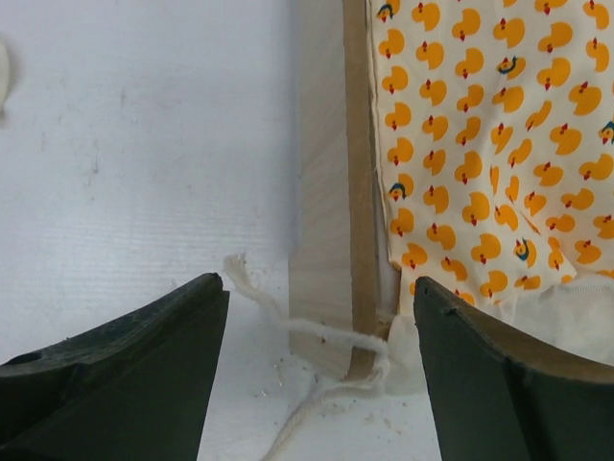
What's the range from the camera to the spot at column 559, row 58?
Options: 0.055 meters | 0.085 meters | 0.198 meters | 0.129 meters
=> 0.198 meters
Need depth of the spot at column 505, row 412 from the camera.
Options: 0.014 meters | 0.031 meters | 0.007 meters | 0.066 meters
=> 0.066 meters
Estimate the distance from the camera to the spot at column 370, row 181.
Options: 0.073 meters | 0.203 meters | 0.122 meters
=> 0.203 meters
